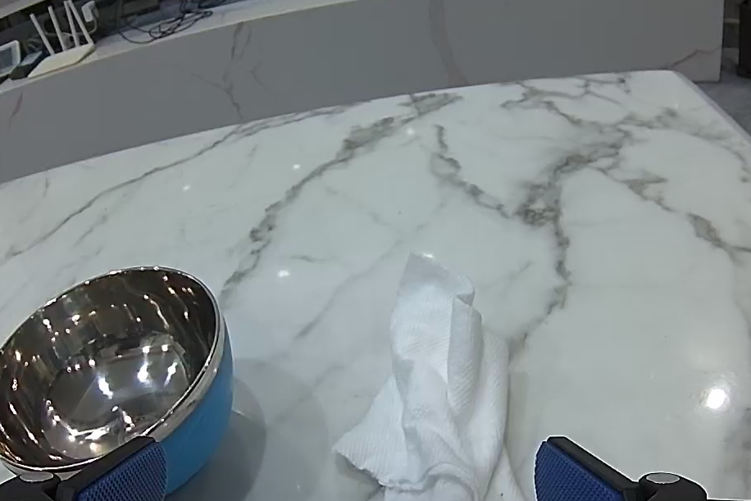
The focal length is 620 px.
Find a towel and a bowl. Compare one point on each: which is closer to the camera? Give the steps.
Towel: at (427, 439), depth ≈ 24.6 cm
Bowl: at (126, 357), depth ≈ 29.4 cm
Depths: 24.6 < 29.4
Closer: towel
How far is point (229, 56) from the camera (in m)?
1.40
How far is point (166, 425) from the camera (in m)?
0.22
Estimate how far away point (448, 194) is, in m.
0.43
